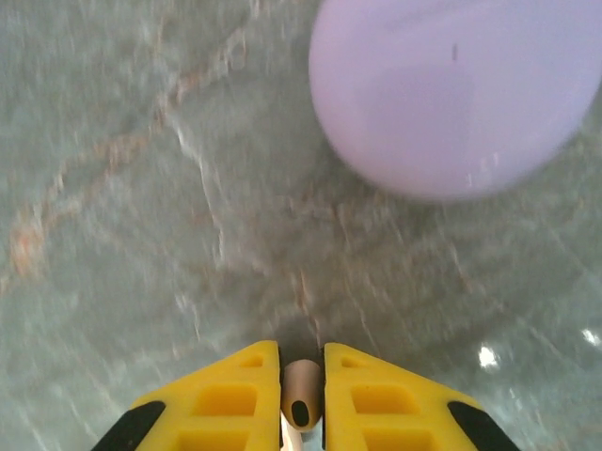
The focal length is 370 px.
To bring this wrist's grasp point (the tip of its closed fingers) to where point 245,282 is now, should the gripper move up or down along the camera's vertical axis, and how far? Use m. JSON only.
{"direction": "up", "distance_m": 0.020}

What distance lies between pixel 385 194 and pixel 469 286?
29mm

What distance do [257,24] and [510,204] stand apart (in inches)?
2.72

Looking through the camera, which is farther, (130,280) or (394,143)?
(130,280)

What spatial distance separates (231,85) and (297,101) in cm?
1.6

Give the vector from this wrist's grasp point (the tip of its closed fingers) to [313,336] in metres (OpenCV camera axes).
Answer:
(0.002, -0.005, 0.002)

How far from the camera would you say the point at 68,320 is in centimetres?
11.0

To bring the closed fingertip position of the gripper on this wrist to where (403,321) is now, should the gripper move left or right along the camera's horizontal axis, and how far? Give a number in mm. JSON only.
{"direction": "right", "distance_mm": 24}

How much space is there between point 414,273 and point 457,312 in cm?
1.4

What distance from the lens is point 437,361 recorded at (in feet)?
0.296

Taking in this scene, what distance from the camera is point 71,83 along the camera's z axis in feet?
0.311

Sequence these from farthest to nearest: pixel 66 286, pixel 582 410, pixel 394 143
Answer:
pixel 66 286 > pixel 582 410 > pixel 394 143

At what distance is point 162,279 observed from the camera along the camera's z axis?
0.332 feet

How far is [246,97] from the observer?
8.7cm

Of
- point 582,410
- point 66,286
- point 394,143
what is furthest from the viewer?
point 66,286

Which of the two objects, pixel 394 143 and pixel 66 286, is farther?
pixel 66 286

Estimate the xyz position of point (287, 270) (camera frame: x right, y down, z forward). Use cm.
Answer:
(-0.4, 1.2, 9.3)

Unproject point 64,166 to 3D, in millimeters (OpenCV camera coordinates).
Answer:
(-66, -15, 100)

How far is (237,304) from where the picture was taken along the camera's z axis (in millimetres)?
98

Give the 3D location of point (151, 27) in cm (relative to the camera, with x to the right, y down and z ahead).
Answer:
(-3.7, -4.7, 8.8)

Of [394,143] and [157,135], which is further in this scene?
[157,135]

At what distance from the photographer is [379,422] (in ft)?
0.189

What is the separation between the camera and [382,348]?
9.2 cm

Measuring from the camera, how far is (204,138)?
0.297 ft

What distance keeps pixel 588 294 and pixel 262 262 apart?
75mm

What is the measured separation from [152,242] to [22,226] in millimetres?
43

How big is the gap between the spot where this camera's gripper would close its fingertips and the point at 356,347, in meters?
0.013
